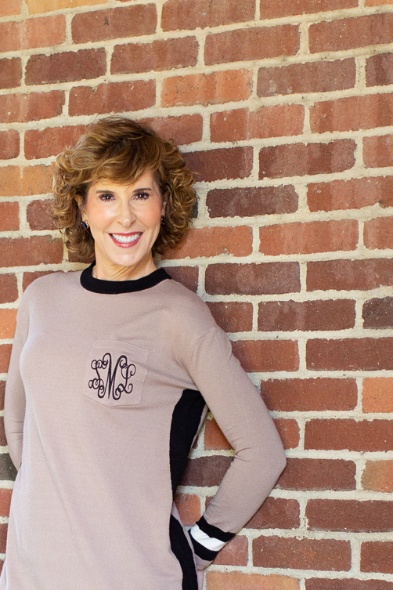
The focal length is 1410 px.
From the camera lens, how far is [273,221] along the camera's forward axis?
315 centimetres

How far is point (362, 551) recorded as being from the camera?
9.77 feet

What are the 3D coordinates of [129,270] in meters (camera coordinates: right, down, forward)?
(-0.15, -0.05, 3.13)

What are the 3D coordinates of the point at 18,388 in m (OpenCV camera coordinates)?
(-0.41, 0.22, 3.27)

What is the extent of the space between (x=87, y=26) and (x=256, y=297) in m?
0.81

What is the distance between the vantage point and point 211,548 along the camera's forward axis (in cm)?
308

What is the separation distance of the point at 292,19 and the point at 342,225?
1.54 ft

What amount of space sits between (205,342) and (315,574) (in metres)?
0.56

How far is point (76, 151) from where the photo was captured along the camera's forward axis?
313 centimetres

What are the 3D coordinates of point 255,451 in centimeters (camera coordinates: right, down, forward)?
(13, 33, 300)

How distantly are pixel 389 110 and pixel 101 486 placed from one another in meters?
1.00

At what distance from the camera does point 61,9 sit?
3.50 metres

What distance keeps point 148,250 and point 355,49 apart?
0.61 metres

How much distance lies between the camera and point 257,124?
10.5 ft

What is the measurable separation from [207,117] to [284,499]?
88cm

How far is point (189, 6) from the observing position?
3306 mm

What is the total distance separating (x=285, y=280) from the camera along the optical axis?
3130mm

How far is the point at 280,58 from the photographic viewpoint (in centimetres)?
318
